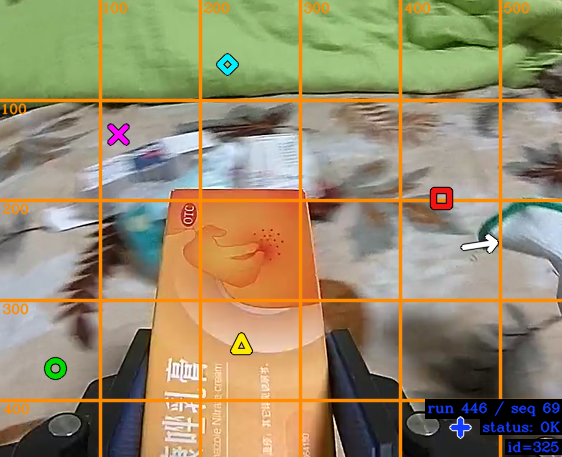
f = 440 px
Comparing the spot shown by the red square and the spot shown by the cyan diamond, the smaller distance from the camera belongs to the spot shown by the red square.
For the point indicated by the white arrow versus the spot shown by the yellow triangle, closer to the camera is the spot shown by the yellow triangle.
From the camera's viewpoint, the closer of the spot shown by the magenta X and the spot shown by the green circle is the spot shown by the green circle.
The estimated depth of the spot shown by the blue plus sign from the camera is 19.9 cm.
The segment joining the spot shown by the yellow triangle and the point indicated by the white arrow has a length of 13.1 cm.
